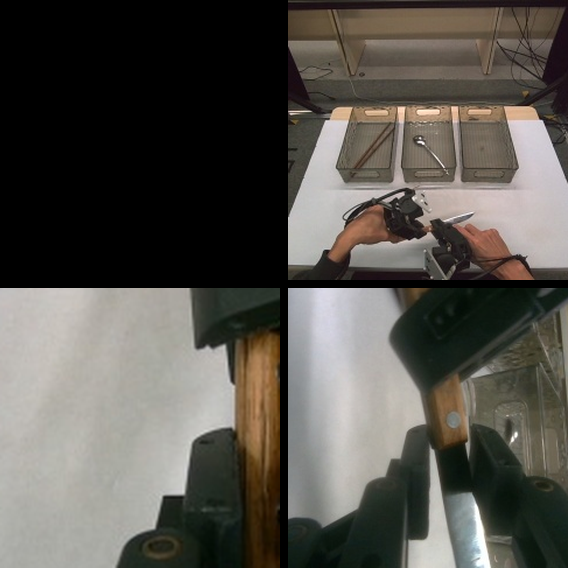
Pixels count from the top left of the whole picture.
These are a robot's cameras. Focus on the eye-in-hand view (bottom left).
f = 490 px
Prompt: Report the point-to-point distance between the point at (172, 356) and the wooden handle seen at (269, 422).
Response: 9.4 cm

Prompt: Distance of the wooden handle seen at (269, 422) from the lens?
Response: 7.9 cm

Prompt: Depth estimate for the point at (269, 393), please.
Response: 7.9 cm

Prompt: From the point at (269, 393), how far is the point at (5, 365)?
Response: 11.4 cm

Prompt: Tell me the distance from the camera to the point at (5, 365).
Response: 17.2 cm

